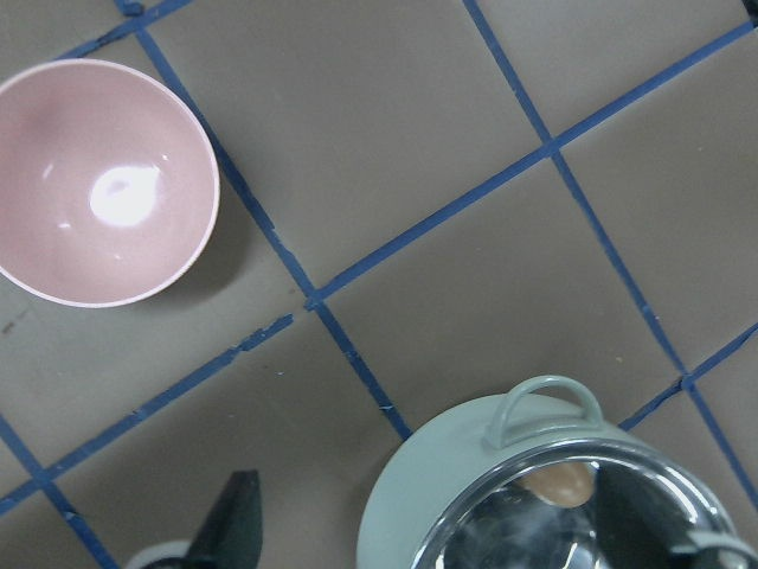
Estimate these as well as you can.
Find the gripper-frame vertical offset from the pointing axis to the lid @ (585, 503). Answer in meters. Shift 0.136m down.
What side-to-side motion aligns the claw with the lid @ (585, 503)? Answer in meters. It's 0.144m to the right.
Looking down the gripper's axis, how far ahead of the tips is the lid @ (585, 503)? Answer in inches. 9.7in from the fingertips.
